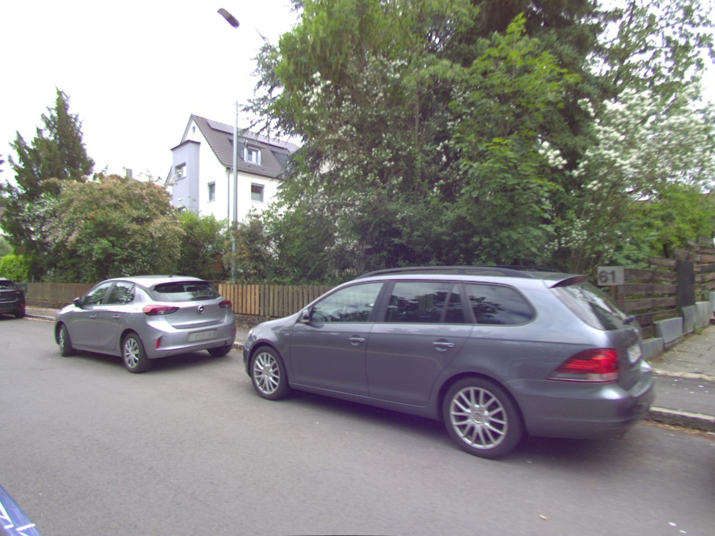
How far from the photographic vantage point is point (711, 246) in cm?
1182

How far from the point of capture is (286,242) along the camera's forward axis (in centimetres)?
1145

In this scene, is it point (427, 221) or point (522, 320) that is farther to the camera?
point (427, 221)

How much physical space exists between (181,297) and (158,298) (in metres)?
0.32

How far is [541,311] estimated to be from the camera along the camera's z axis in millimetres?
3384

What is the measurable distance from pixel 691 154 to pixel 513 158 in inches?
86.8

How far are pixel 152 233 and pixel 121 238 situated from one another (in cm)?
103

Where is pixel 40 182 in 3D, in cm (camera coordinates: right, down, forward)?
(-1136, -298, 1561)

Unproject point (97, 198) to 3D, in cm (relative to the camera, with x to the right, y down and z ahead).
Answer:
(-991, -255, 1664)

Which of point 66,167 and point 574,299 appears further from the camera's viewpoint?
point 66,167

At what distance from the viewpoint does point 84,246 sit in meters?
15.2

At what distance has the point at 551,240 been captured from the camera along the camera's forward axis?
8493 mm

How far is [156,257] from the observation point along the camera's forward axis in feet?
53.4

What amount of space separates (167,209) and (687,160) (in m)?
16.7

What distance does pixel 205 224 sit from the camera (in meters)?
23.5

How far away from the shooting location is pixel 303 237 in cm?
1051

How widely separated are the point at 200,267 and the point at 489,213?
1989cm

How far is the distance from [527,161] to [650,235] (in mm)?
2981

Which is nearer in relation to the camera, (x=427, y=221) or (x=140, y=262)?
(x=427, y=221)

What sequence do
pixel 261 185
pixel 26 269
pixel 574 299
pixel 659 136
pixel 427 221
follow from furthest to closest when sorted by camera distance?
pixel 261 185 → pixel 26 269 → pixel 427 221 → pixel 659 136 → pixel 574 299

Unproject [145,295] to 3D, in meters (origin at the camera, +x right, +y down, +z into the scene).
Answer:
(-3.18, 0.41, 6.60)

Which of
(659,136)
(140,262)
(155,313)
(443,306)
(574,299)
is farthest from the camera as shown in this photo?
(140,262)

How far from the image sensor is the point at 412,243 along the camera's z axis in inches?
349
